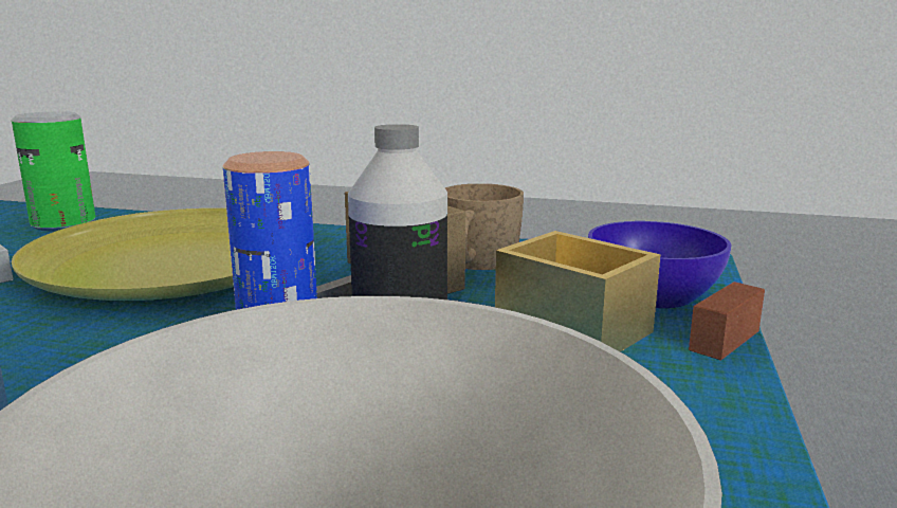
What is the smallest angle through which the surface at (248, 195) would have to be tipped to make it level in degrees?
90°.
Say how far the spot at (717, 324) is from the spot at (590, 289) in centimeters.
8.9 cm.
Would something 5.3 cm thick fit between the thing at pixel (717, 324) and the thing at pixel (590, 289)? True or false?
False.
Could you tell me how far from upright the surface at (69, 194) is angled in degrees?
0°.
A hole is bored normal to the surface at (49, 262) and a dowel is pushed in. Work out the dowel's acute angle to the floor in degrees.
66°.
